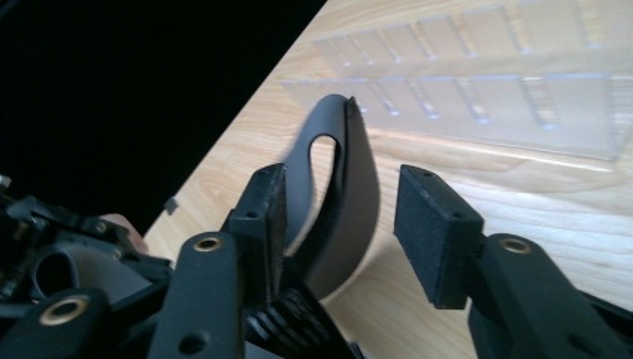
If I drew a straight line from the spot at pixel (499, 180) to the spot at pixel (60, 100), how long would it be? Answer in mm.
about 704 mm
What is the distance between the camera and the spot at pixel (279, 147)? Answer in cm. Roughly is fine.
about 42 cm
